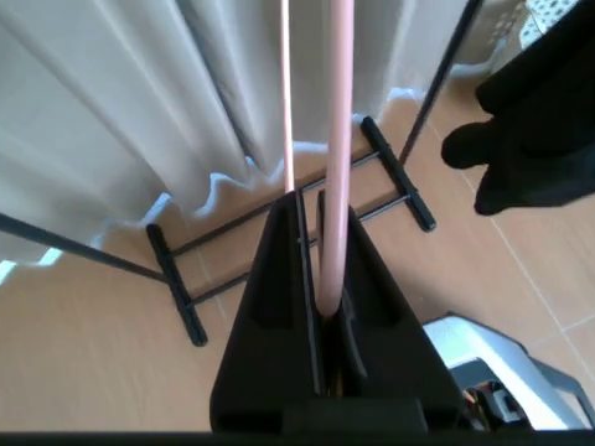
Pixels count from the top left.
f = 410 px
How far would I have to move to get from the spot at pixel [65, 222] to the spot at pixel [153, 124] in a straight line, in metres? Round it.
Around 0.49 metres, point to point.
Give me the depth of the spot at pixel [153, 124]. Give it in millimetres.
820 millimetres from the camera.
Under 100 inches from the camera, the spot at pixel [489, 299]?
yep
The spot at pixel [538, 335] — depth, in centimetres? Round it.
Around 113 centimetres.
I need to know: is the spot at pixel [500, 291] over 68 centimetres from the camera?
yep
